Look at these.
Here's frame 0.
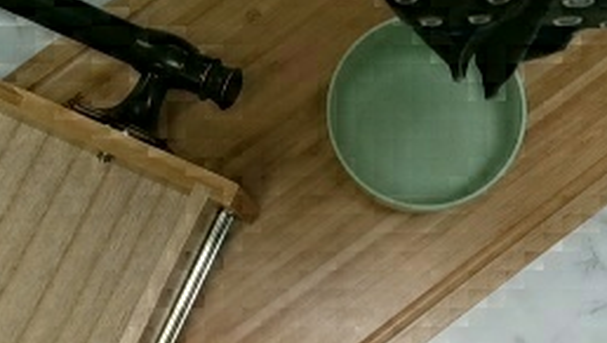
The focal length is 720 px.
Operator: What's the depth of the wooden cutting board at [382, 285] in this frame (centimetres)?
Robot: 44.7 cm.
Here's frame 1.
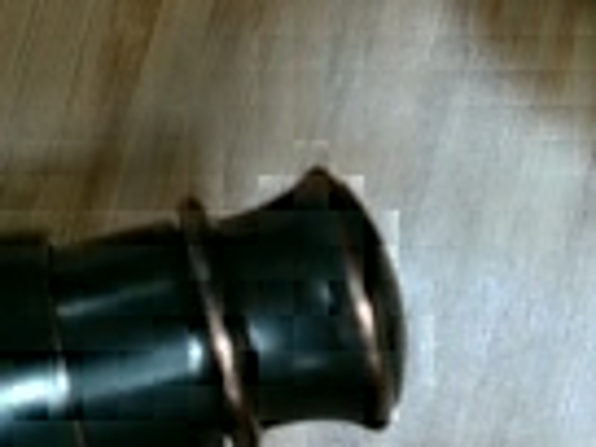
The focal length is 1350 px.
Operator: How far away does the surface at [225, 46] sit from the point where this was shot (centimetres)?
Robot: 19.2 cm.
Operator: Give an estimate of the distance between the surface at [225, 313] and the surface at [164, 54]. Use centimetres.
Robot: 8.1 cm.
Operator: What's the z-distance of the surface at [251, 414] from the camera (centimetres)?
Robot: 12.1 cm.
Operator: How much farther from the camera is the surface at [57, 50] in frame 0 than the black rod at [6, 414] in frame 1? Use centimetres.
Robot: 36.3 cm.
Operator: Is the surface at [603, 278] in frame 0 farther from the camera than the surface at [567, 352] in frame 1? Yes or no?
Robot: Yes.
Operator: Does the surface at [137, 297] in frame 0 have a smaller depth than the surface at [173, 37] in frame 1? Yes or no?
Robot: No.
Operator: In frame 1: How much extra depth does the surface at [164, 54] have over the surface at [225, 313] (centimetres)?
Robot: 7.4 cm.
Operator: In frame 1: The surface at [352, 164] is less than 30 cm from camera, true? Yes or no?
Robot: Yes.
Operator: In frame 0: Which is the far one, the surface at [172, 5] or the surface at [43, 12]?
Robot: The surface at [172, 5].
